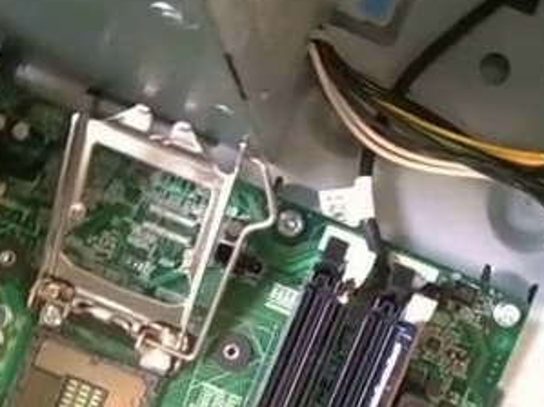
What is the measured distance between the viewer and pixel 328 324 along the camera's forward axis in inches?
8.42

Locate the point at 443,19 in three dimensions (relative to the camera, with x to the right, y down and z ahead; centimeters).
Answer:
(5.4, -5.8, 23.4)

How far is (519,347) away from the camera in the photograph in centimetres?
22.4

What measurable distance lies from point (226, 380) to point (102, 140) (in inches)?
3.16

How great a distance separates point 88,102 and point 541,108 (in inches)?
5.61

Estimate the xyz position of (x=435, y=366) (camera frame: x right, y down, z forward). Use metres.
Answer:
(0.051, 0.050, 0.217)

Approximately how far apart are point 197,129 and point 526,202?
108 millimetres

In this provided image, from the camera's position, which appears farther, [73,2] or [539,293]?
[539,293]

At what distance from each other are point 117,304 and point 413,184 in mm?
100

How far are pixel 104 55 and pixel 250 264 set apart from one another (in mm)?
80

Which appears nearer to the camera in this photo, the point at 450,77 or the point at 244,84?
the point at 244,84

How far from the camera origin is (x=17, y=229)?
22.6cm

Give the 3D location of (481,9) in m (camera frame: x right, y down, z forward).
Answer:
(0.066, -0.061, 0.233)

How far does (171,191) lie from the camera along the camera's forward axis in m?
0.224

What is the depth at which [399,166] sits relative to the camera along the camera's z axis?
231mm

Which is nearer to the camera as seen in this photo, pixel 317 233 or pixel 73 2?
pixel 73 2

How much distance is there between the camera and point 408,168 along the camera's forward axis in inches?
9.07

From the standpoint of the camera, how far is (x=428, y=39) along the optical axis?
0.234m

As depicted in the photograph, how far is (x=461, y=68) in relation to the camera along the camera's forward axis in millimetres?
232

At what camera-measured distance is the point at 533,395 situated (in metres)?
0.220

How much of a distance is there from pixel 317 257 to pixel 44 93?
0.324 feet
